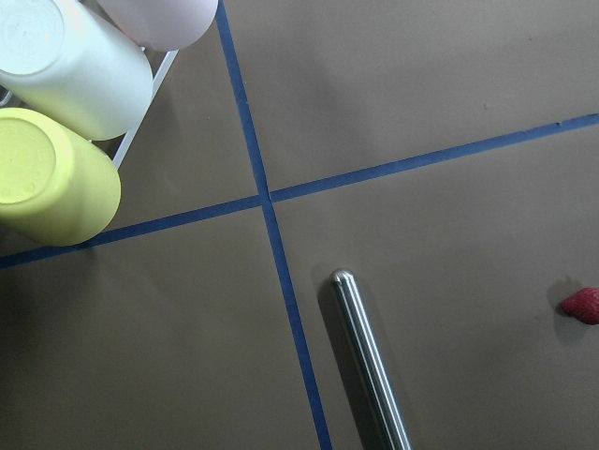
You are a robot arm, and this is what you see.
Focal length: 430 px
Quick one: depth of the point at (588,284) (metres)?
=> Around 0.38 m
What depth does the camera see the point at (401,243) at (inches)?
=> Around 15 in
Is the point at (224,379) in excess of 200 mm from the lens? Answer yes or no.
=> Yes
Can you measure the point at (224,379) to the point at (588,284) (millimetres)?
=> Around 331 mm
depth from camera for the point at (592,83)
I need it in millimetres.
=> Around 384 mm
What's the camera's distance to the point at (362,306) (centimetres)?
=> Around 37 cm
